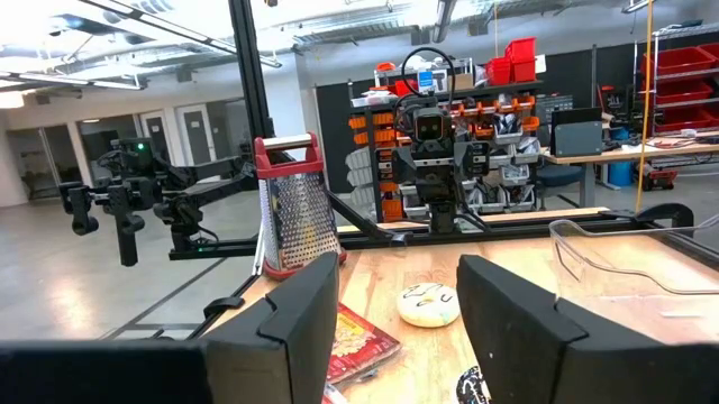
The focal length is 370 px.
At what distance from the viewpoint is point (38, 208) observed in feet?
17.659

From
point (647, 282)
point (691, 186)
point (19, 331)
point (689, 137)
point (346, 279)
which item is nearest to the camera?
point (647, 282)

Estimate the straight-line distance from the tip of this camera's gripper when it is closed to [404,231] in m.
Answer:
0.695

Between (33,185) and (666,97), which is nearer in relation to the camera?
(666,97)

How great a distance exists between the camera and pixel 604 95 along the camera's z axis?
3481mm

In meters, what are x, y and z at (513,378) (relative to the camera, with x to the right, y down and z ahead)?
(0.031, 0.036, 0.074)

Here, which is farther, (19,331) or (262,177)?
(19,331)

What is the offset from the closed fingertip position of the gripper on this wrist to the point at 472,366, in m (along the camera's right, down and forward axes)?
(0.105, 0.152, 0.269)

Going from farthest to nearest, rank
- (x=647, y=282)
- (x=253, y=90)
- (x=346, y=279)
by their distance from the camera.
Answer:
(x=253, y=90) → (x=346, y=279) → (x=647, y=282)

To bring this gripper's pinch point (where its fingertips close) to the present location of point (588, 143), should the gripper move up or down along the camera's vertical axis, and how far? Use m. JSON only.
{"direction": "up", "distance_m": 0.361}

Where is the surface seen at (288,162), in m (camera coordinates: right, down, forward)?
(-0.134, -0.076, 0.667)

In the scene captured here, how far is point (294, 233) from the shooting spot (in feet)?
2.149

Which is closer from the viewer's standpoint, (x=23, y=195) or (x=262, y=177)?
(x=262, y=177)

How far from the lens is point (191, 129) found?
16.328 feet

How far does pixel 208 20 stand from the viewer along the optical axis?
402.7 cm

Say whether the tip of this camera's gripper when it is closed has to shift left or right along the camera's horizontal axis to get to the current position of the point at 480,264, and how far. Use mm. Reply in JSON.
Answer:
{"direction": "right", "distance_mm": 21}

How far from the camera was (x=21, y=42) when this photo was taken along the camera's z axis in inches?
150.48

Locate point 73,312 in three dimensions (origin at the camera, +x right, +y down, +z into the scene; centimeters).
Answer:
(-206.8, 78.4, 259.0)

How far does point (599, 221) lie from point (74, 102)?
6199 millimetres

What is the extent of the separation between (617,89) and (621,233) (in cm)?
365.8

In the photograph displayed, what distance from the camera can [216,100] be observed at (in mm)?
4925

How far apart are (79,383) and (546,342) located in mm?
66

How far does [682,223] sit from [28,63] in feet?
19.483

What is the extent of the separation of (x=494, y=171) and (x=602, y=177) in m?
2.592

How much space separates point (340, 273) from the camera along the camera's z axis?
0.660 m

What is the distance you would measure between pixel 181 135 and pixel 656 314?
5466mm

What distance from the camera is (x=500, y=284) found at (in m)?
0.082
